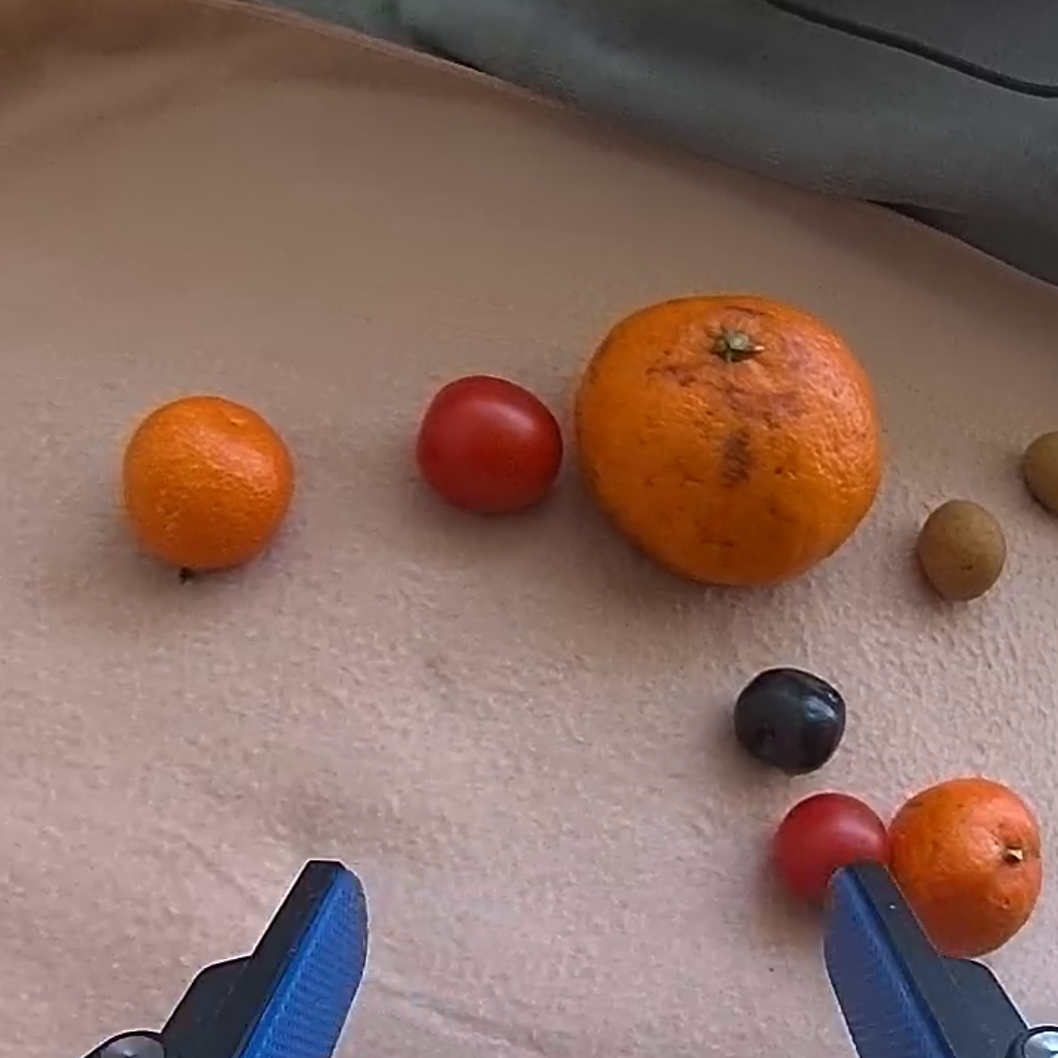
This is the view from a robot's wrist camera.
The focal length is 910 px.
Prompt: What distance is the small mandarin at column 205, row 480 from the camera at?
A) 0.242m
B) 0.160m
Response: B)

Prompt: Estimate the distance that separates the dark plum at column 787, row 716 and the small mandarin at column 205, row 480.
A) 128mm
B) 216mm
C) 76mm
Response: A)

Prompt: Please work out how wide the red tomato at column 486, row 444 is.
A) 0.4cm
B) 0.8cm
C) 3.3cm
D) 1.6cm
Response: C)

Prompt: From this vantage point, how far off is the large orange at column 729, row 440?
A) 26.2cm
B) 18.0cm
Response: B)

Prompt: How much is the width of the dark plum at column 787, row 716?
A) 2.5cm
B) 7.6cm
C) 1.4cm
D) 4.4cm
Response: A)

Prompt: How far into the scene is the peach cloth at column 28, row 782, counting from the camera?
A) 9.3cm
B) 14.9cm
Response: B)

